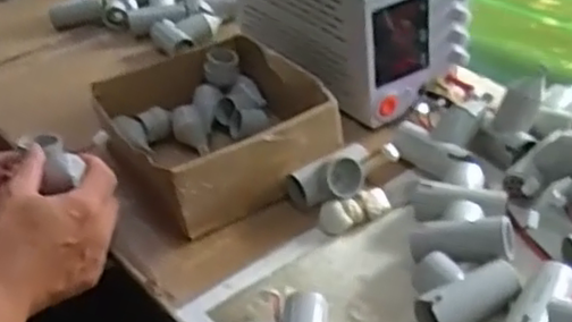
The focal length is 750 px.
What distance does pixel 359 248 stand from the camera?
0.626 m

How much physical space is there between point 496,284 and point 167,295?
257 millimetres

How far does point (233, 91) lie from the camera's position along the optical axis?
2.689 ft

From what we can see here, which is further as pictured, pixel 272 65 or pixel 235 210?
pixel 272 65

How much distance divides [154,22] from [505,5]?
469 millimetres

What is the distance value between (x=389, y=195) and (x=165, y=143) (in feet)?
0.829

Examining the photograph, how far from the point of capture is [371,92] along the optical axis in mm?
737

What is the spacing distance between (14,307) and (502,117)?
447 mm

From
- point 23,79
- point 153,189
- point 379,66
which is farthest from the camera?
point 23,79

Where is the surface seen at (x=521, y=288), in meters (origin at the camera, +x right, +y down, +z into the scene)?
(0.172, 0.093, 0.543)

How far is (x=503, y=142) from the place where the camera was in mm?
685

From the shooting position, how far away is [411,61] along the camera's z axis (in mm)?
754

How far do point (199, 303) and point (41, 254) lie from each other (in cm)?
12.7

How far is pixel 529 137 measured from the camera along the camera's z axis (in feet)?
2.224

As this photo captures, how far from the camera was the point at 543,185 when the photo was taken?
0.645m

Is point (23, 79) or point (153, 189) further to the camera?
point (23, 79)

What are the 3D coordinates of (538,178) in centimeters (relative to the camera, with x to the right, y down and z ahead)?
(21.2, 1.5, 62.4)

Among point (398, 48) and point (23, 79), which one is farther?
point (23, 79)

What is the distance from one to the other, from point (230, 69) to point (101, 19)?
12.89 inches

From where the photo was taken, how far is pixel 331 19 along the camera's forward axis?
29.56 inches

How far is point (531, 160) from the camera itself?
2.093 feet

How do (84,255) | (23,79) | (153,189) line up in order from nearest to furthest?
(84,255), (153,189), (23,79)

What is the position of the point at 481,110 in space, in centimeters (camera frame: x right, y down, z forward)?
(18.5, -4.8, 70.5)
